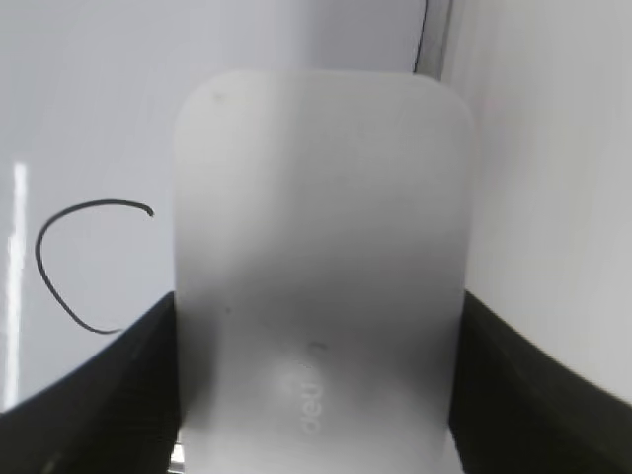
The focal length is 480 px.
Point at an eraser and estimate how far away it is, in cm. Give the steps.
Location: (321, 246)
Endpoints: (176, 272), (464, 272)
Apparent span = 464 − 176 = 288 px
Actual span ≈ 5.9 cm
Distance = focal length × actual span / apparent span = 480 × 5.9 / 288 = 9.8 cm
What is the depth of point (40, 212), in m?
0.266
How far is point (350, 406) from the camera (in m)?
0.102
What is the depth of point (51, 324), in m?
0.274
